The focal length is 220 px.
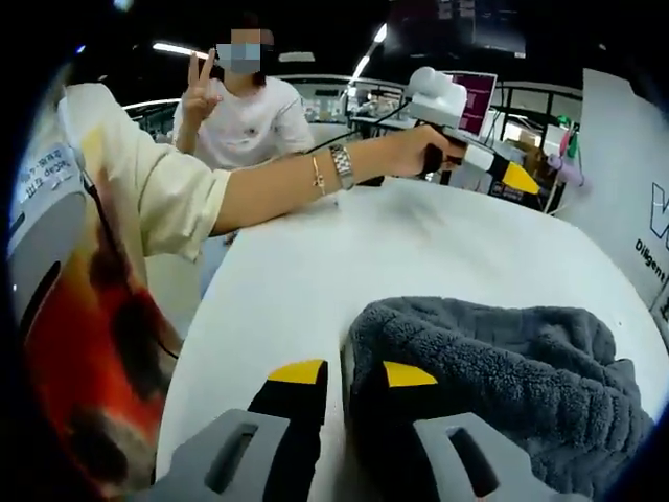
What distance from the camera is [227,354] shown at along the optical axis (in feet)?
0.387

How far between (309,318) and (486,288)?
17.4cm

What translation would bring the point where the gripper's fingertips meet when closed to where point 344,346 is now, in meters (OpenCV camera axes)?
(-0.013, 0.000, 0.010)

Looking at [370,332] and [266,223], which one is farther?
[266,223]

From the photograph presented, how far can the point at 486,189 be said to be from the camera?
1.766m

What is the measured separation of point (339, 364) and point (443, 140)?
25.1 centimetres

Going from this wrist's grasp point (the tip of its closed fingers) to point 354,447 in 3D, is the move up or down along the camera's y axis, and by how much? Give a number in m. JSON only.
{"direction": "down", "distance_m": 0.041}

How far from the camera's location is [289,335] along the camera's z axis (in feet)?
0.451

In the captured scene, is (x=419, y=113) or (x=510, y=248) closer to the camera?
(x=419, y=113)

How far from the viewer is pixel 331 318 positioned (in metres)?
0.153

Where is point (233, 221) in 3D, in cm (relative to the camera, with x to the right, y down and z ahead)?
(-13.3, -4.7, 23.2)

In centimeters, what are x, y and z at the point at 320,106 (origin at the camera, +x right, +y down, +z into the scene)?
(-73.8, -427.5, 497.6)

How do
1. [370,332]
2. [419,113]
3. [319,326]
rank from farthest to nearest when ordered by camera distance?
[419,113], [319,326], [370,332]

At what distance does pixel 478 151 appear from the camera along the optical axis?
0.195 metres

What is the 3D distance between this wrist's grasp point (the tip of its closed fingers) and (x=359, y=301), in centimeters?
4.7

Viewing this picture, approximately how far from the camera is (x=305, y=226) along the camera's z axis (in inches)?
9.94

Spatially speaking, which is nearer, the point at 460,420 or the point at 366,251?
the point at 460,420

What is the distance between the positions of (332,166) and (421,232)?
137 millimetres

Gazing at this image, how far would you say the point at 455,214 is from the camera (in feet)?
1.109

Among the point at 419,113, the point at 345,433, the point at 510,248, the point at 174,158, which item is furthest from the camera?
the point at 510,248

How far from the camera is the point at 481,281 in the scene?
0.200 meters

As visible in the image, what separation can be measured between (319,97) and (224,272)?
655.0cm

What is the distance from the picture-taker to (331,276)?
0.188 metres

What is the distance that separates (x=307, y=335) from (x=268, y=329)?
0.028 meters

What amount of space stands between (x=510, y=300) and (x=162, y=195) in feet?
1.251

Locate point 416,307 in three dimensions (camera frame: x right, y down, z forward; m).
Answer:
(0.047, 0.032, 0.143)

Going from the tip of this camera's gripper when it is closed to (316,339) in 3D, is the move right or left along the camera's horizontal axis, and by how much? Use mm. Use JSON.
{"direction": "left", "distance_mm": 31}
